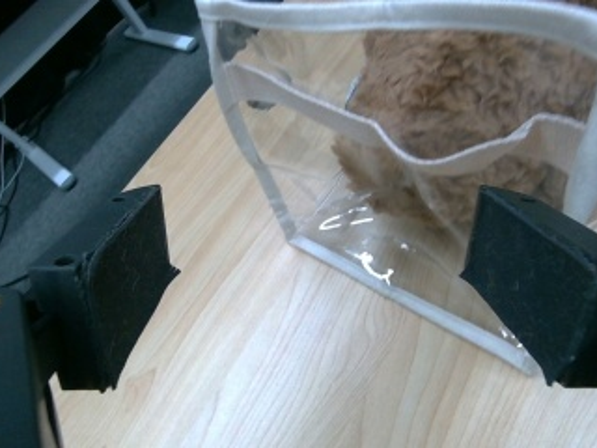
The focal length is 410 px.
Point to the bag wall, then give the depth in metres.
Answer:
(344,232), 0.336 metres

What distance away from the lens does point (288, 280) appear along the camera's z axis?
33.5 cm

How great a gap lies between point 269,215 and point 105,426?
0.221 meters

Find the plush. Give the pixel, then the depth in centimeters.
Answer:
[467,84], 19.6 centimeters

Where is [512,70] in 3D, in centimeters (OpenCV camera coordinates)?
(9.8, -7.1, 18.6)

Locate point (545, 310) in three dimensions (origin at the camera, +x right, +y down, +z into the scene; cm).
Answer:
(4.8, 1.7, 7.9)

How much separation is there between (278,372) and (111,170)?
1481mm

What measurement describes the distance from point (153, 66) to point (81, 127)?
430 mm

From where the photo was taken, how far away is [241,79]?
0.704 ft

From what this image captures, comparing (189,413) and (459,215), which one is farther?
(189,413)

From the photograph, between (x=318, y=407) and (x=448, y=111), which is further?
(x=318, y=407)

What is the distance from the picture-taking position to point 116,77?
6.199ft

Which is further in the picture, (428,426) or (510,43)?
(428,426)

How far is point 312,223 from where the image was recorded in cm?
34.9

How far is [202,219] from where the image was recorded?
39.7 cm

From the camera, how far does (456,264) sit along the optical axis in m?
0.296

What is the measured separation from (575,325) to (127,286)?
8.4 centimetres

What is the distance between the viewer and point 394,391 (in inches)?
10.63

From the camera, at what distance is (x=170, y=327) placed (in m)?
0.347
